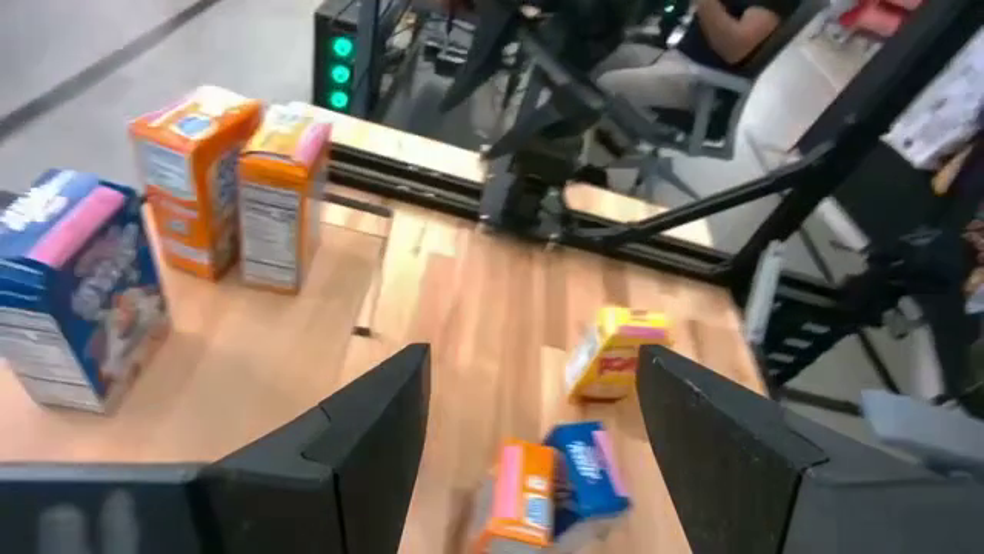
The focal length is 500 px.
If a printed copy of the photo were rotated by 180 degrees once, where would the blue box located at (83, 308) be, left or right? right
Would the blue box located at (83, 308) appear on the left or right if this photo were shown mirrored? right
